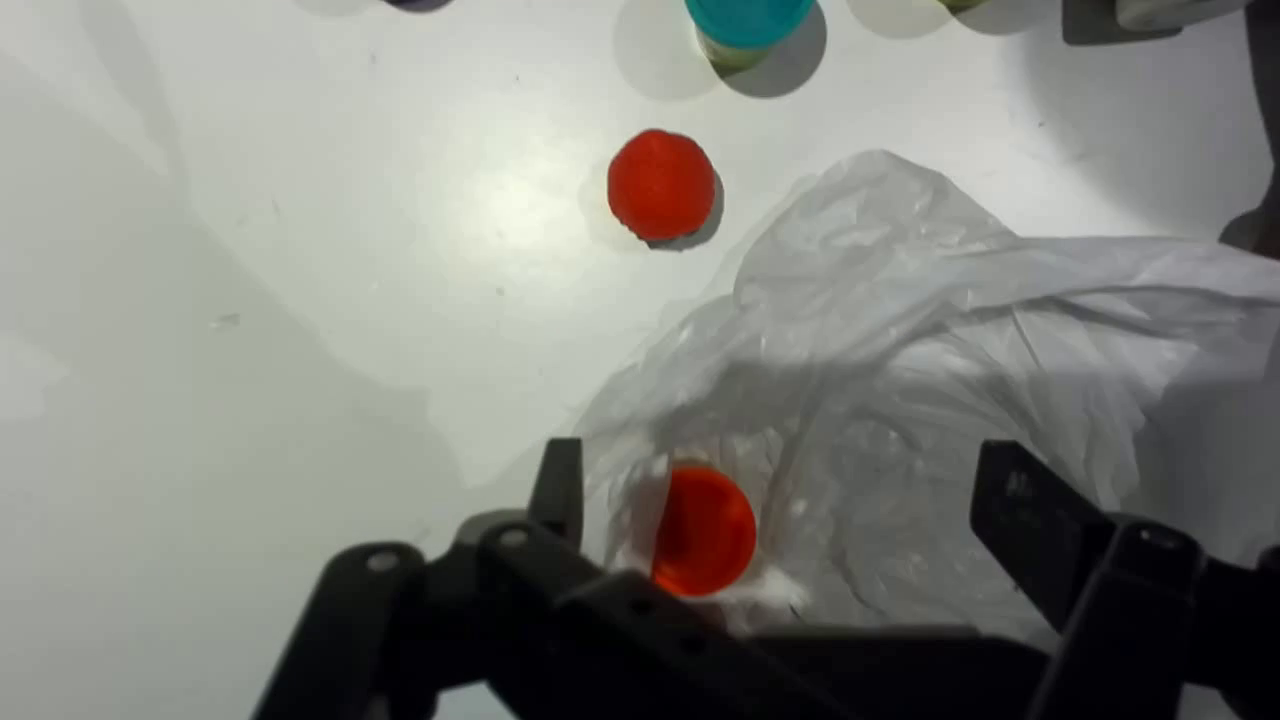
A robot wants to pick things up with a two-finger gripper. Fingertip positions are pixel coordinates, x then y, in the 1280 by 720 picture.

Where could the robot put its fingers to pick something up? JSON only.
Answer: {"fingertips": [[585, 205], [736, 179]]}

